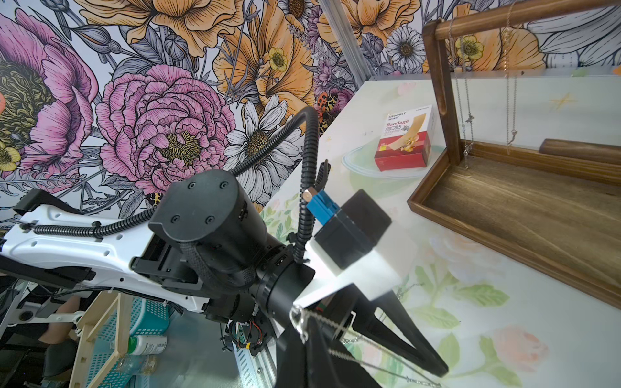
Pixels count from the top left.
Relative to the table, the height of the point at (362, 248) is 317 mm.
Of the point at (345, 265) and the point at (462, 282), the point at (345, 265) is higher.
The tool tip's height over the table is 327 mm.
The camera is 413 mm above the table.
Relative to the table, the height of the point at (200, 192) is 357 mm.
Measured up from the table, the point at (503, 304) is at 0 mm.
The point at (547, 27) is 61 mm above the table.
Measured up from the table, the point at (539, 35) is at 49 mm.
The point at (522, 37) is 48 mm above the table.
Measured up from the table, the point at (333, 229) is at 325 mm.
